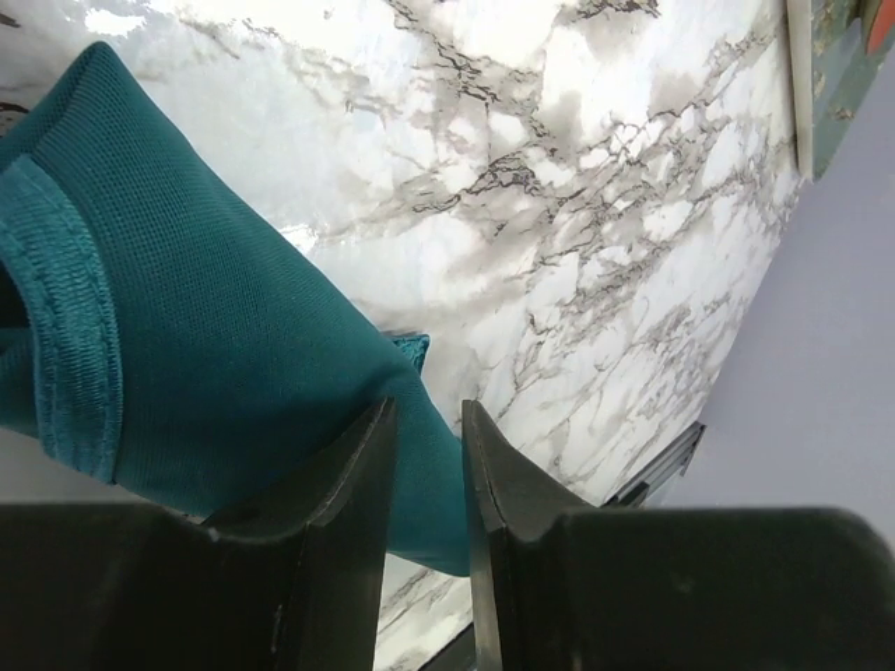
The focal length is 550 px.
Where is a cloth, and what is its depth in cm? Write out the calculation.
Location: (182, 357)
Endpoints: (100, 480), (317, 272)
Size in the image = sqrt((317 - 100)^2 + (480 - 272)^2) = 301 px
True size: about 6.1 cm
Depth = focal length * true size / size in the image = 550 * 6.1 / 301 = 11.1 cm
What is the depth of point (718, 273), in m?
0.493
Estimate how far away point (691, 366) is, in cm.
58.9
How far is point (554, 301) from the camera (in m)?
0.261
